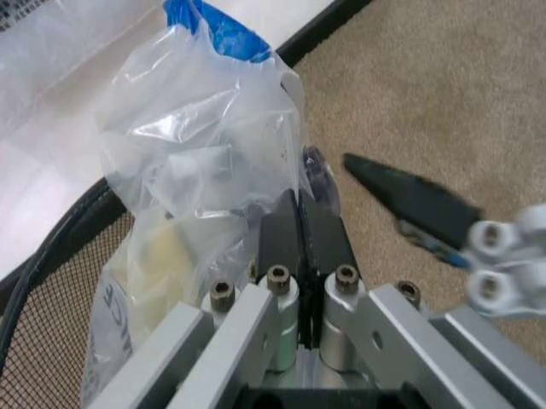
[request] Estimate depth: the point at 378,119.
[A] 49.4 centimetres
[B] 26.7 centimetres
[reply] A
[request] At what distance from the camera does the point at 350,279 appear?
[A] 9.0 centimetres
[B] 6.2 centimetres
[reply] A
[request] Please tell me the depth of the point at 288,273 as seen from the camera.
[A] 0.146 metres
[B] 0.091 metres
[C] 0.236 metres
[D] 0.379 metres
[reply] B
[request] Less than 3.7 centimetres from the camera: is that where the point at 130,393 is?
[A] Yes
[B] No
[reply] B
